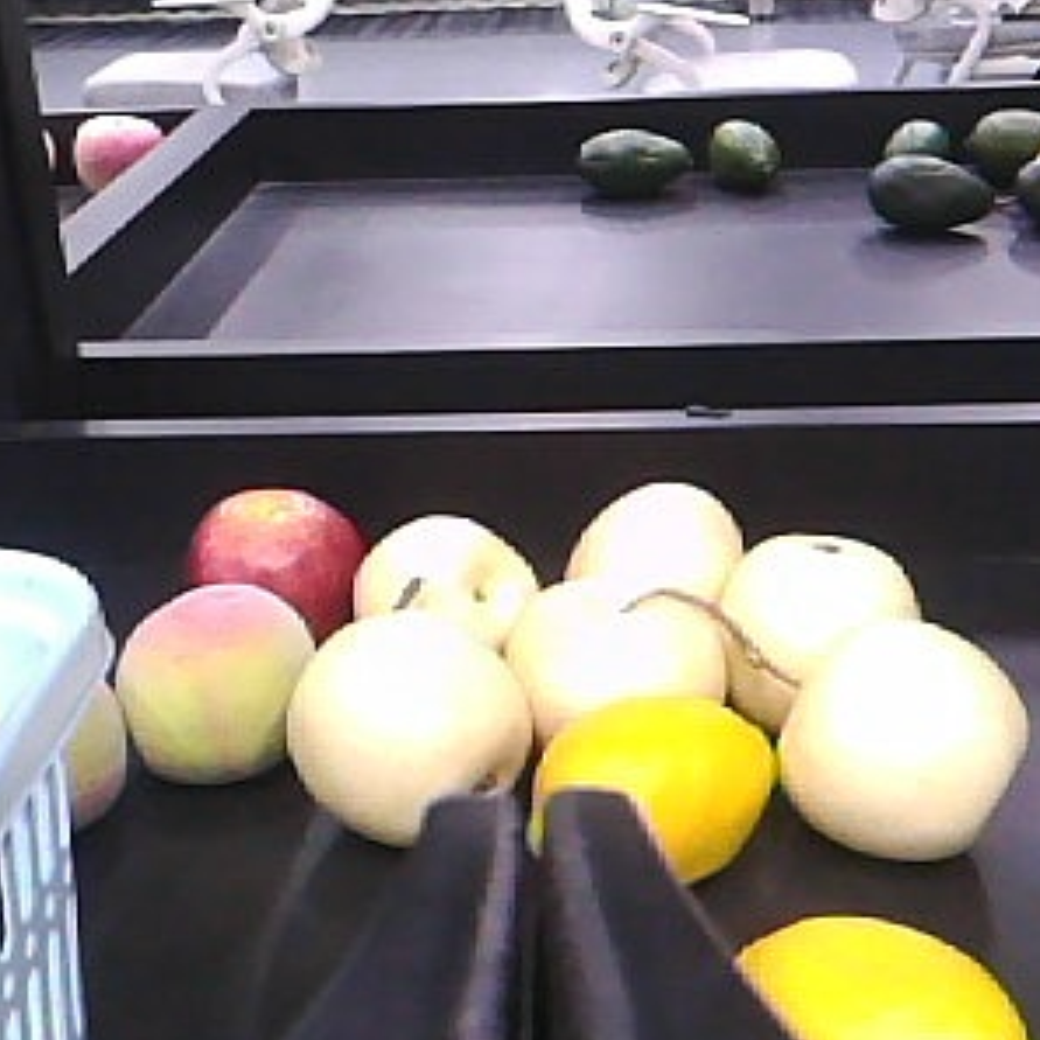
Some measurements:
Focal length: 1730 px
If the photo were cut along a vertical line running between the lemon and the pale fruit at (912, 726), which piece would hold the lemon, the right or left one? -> left
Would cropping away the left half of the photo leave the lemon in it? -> yes
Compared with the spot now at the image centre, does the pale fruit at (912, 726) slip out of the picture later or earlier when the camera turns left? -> earlier
